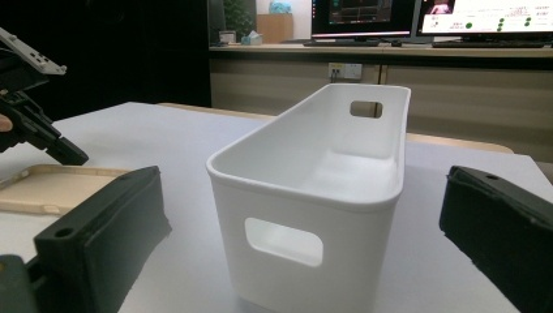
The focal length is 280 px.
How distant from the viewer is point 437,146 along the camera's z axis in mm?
408

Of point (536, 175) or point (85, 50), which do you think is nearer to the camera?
point (536, 175)

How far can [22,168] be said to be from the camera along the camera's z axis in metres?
0.380

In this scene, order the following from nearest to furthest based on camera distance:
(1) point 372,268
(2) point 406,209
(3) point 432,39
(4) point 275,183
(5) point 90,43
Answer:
(1) point 372,268, (4) point 275,183, (2) point 406,209, (5) point 90,43, (3) point 432,39

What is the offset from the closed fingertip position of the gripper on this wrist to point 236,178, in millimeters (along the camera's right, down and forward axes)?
(-28, 4, 25)

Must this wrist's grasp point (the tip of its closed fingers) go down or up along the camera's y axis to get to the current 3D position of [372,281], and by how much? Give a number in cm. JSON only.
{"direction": "down", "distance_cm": 5.4}

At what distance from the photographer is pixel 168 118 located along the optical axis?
580mm

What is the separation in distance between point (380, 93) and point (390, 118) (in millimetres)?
34

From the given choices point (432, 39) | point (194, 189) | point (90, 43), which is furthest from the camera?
point (432, 39)

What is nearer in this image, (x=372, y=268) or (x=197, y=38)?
(x=372, y=268)

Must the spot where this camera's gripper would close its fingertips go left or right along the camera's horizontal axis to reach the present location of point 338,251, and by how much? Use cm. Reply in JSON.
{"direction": "right", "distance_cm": 2.0}

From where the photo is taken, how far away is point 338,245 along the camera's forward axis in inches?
5.01

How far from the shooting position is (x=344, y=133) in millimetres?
383

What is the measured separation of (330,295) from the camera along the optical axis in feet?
0.473

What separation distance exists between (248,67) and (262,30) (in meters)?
2.865

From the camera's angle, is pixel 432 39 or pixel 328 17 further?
pixel 328 17

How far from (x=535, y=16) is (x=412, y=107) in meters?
0.661

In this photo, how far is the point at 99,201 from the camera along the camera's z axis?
6.6 centimetres

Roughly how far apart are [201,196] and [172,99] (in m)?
1.471

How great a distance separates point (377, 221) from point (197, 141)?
14.88 inches

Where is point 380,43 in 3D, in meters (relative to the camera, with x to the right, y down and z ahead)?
(0.586, -0.631, 1.588)

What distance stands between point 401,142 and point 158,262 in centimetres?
19.6

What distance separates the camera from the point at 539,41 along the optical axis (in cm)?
133.8

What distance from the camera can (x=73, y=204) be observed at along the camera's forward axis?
293 millimetres

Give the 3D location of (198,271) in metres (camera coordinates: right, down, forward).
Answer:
(-0.057, 0.086, 0.209)

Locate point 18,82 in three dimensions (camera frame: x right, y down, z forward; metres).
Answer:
(-0.282, -0.080, 0.309)

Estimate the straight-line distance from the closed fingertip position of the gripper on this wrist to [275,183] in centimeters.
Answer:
13.4
